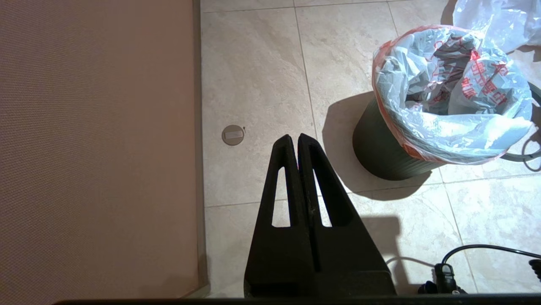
<question>Is the surface at (x=203, y=79) nearer to the camera than the new bag at (x=454, y=97), or the other way round?
A) the surface at (x=203, y=79) B) the new bag at (x=454, y=97)</question>
<answer>B)</answer>
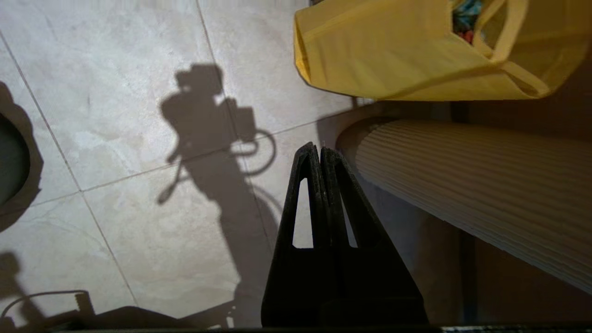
<question>Is the ribbed cushion at (x=462, y=185) nearer to the camera than the surface at (x=17, y=266), or the other way round?
A) the ribbed cushion at (x=462, y=185) B) the surface at (x=17, y=266)</question>
<answer>A)</answer>
